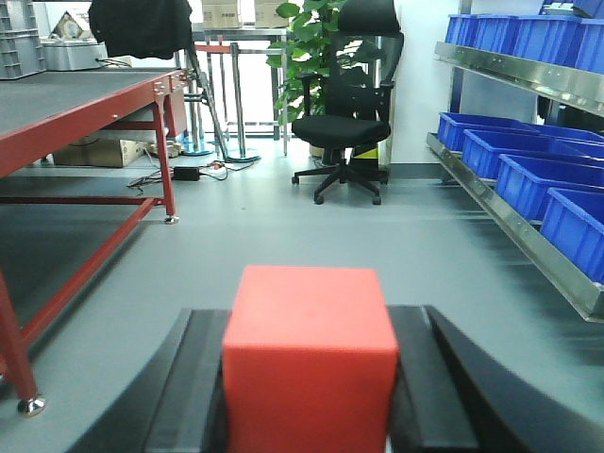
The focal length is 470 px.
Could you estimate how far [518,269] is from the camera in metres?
2.072

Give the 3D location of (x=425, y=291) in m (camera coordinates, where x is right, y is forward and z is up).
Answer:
(0.512, 1.941, -0.341)

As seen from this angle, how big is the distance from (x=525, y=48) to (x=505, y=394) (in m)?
1.981

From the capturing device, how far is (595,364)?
152.3cm

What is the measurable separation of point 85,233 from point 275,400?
2706mm

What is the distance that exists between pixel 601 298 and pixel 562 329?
51.9 centimetres

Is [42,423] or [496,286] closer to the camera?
[42,423]

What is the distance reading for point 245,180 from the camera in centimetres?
330.4

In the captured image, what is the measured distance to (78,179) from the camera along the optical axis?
11.261ft

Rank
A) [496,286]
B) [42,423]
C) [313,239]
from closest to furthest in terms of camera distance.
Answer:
[42,423]
[496,286]
[313,239]

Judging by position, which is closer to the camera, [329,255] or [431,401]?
[431,401]

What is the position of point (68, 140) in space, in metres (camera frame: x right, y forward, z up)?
(-0.778, 1.566, 0.230)

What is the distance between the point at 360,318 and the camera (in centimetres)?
9.2

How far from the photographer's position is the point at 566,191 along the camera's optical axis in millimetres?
1532

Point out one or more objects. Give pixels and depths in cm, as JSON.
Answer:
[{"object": "magnetic block", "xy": [310, 358], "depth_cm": 8.8}]

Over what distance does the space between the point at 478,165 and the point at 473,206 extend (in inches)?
23.85

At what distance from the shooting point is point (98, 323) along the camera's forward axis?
1.809m

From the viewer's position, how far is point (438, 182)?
3.124m
